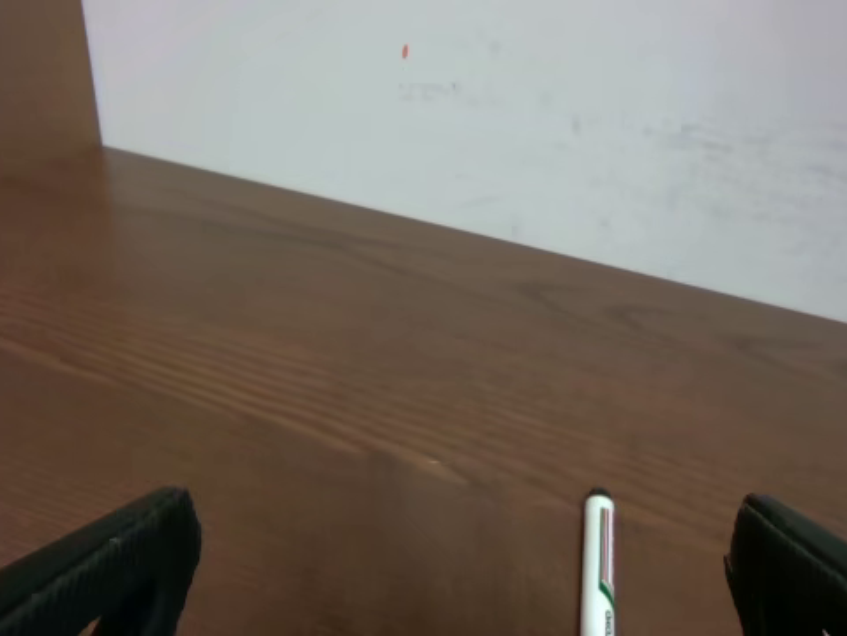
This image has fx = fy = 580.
Fingertips to the marker, what's the distance? Answer in a sentence. Right now, the marker is 20.0 centimeters from the gripper tips.
